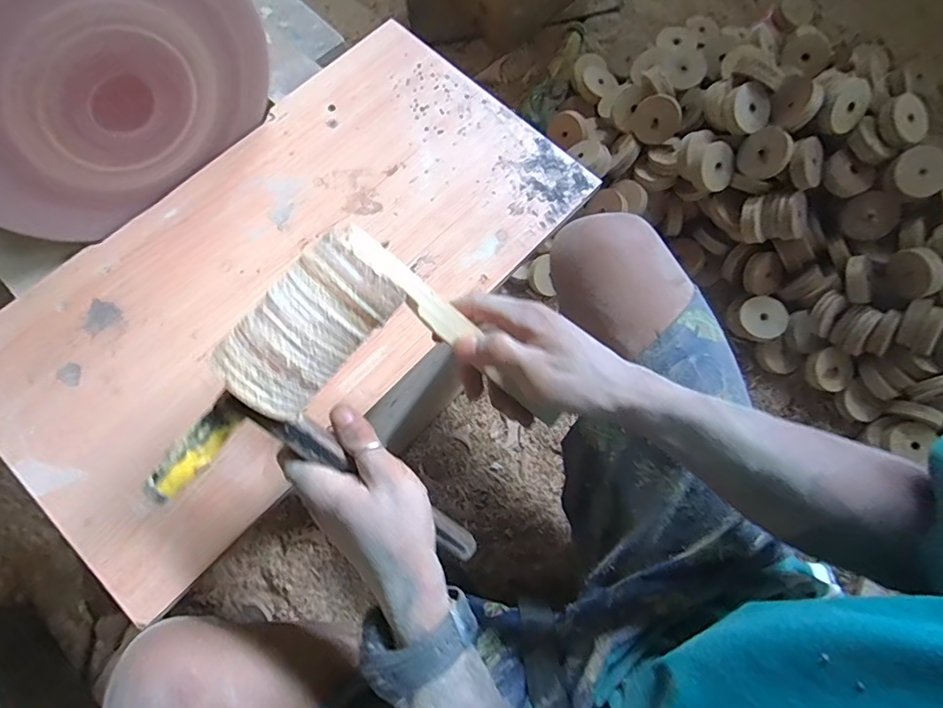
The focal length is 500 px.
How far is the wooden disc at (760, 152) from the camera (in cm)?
65.3
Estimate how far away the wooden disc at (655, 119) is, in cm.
69.6
